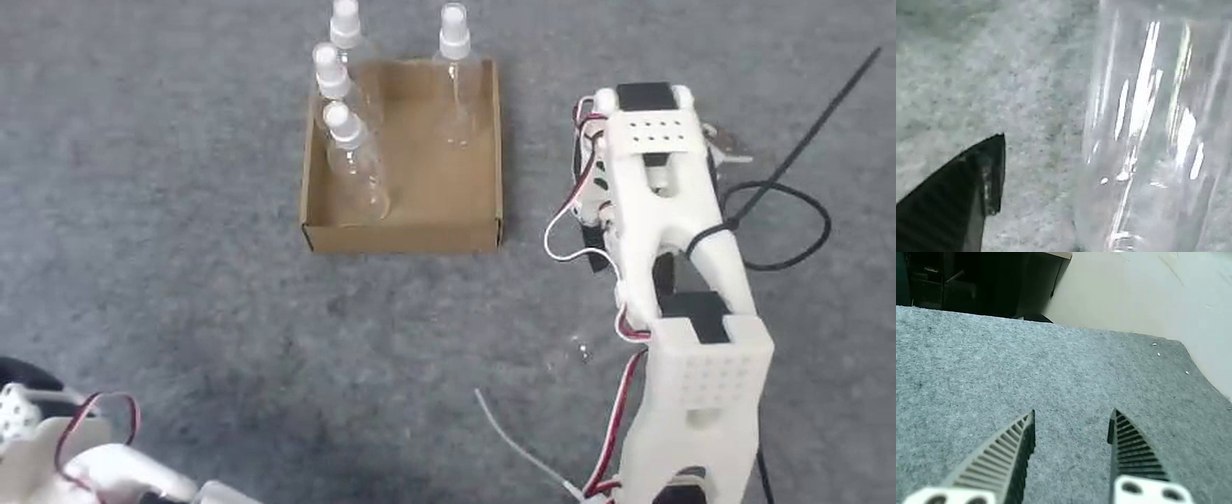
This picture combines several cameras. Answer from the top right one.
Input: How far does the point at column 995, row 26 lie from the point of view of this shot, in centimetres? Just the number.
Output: 14.5
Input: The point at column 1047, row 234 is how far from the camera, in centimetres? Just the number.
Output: 19.6
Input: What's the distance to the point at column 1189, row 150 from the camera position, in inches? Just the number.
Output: 7.3
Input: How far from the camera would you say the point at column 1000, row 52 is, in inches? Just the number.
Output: 5.9
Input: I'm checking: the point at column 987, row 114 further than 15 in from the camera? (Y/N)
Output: N
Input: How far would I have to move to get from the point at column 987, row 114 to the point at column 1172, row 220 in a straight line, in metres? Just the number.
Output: 0.090
